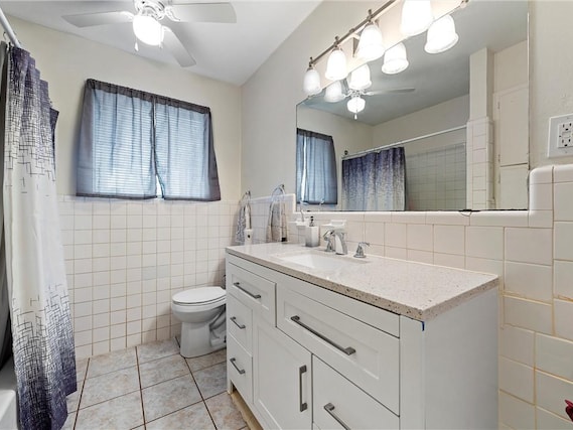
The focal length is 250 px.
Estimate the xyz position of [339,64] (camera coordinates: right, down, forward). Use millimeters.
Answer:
(309, -869, 1457)

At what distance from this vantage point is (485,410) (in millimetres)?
814

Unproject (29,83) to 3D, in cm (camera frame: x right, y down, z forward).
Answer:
(-126, -64, 122)

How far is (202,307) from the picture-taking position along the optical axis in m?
1.88

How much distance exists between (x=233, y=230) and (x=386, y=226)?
1696mm

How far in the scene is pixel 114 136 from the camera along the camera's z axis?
199cm

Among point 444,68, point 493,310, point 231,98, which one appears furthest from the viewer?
point 231,98

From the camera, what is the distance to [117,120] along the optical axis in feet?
6.58

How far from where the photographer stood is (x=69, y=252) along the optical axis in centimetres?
187

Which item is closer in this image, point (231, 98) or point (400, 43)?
point (400, 43)

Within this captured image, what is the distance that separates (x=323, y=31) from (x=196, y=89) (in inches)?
52.7

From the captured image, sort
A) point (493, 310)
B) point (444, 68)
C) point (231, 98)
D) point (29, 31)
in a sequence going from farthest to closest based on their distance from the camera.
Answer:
1. point (231, 98)
2. point (29, 31)
3. point (444, 68)
4. point (493, 310)

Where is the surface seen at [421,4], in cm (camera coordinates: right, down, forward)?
(58, -90, 108)

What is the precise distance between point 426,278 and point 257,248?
0.96 meters

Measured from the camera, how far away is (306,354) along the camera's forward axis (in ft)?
2.93

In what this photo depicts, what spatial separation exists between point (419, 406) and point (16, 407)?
5.31ft

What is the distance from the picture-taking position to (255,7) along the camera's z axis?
166 cm

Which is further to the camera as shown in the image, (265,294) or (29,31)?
(29,31)

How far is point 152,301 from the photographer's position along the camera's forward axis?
2.17 metres

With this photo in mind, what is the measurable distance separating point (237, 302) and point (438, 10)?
1.68m

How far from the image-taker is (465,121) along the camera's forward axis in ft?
3.28

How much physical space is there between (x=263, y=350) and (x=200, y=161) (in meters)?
1.81

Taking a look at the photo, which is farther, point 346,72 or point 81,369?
point 81,369
